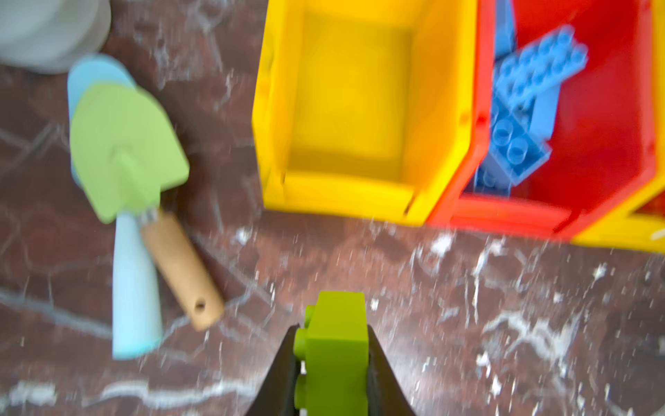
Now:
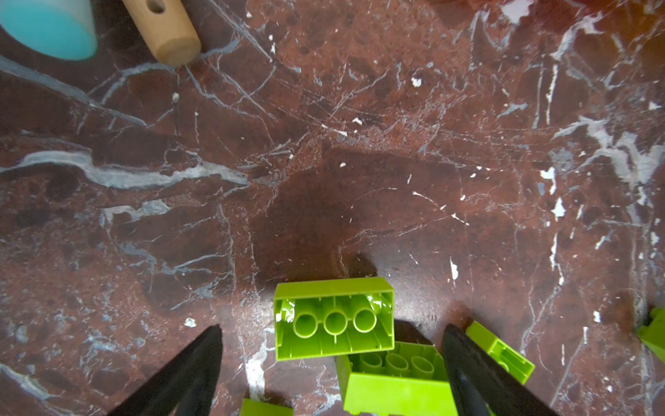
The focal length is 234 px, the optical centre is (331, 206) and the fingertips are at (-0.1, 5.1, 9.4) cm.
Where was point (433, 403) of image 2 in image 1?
out of view
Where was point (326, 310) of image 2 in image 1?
out of view
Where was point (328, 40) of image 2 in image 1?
[310, 285]
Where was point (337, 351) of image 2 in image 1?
out of view
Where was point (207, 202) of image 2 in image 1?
[226, 413]
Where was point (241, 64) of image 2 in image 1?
[251, 310]
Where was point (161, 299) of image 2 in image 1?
out of view
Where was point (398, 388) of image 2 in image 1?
out of view
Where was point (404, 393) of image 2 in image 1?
out of view
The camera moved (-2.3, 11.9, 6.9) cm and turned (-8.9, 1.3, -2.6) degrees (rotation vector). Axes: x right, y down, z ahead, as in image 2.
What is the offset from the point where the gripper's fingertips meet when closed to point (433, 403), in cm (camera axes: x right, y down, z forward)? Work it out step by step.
Same point in image 1: out of view, so can't triangulate
Depth ≈ 12.4 cm
Right of the camera ≈ 5.4 cm
Down from the camera ≈ 9.7 cm
From the fingertips = (right, down, depth) - fingertips = (5.4, 9.7, 12.4) - (-0.1, 5.1, 9.4) = (5.5, 4.6, 3.0) cm
Is that point where the fingertips would close? no
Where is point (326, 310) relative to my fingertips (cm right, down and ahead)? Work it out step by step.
Same point in image 1: out of view, so can't triangulate
Depth ≈ 12.4 cm
Right of the camera ≈ -0.2 cm
Down from the camera ≈ 5.1 cm
From the fingertips = (right, down, depth) - fingertips = (-0.2, 5.1, 12.4) - (-0.1, 5.1, 9.4) = (-0.1, 0.0, 3.0) cm
Is that point where the fingertips would close? no
